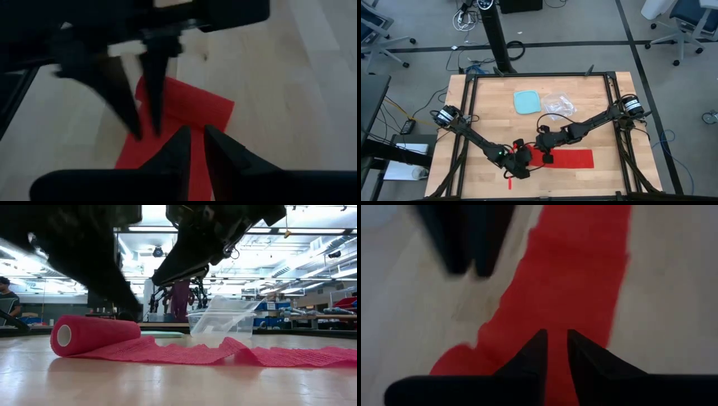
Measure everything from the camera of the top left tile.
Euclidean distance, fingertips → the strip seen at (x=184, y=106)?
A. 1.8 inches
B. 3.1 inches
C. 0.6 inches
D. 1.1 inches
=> B
